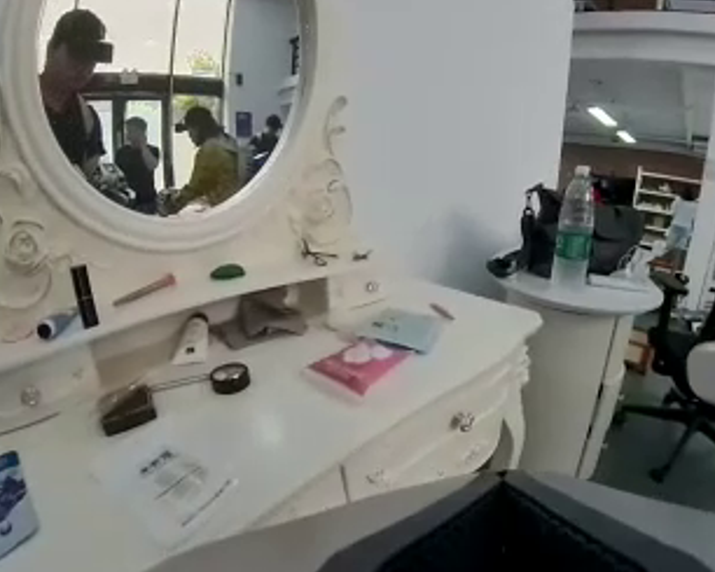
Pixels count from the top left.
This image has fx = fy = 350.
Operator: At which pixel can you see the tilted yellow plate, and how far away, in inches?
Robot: I can't find the tilted yellow plate in this picture.
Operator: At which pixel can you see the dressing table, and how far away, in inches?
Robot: (260, 472), 12.9 inches
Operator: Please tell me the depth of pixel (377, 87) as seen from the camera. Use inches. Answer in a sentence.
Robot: The camera is separated from pixel (377, 87) by 29.6 inches.
